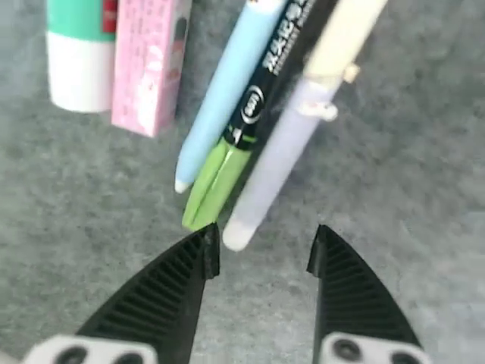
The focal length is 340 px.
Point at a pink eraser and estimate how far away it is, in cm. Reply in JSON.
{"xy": [152, 26], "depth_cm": 10.0}
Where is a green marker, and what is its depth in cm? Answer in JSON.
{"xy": [226, 162], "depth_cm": 12.2}
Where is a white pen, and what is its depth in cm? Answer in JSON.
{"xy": [330, 66], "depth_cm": 10.3}
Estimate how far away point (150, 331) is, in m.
0.08
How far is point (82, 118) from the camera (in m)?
0.13
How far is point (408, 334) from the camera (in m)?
0.08
